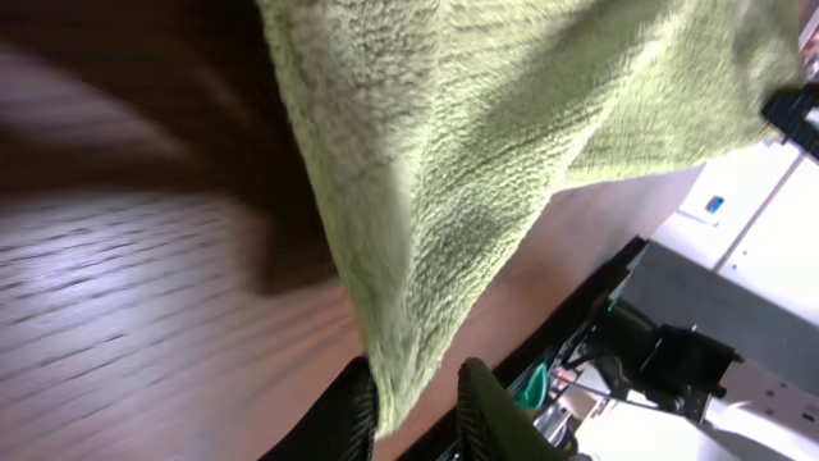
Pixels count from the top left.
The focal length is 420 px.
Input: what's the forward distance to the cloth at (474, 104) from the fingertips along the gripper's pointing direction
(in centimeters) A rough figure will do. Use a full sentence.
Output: The fingertips would draw even with the cloth at (474, 104) after a forward move of 6 centimeters.
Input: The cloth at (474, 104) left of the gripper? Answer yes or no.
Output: no
